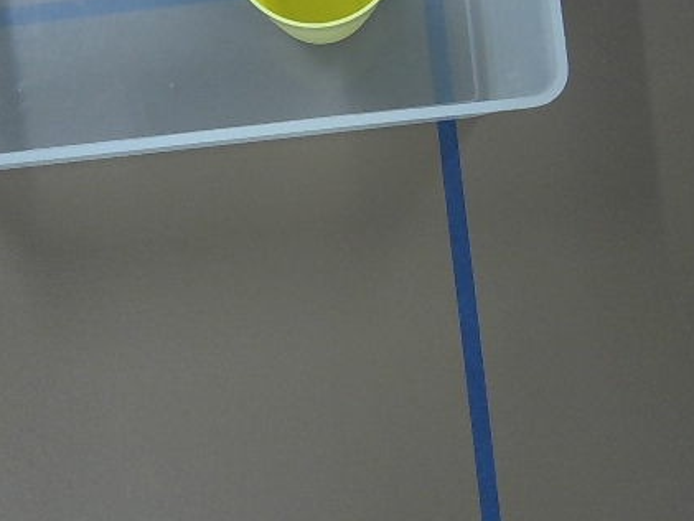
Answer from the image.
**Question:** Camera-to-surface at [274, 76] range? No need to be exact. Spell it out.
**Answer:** forty centimetres

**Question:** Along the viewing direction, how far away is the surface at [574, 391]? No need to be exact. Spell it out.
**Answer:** forty-two centimetres

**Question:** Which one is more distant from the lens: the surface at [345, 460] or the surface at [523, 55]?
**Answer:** the surface at [345, 460]

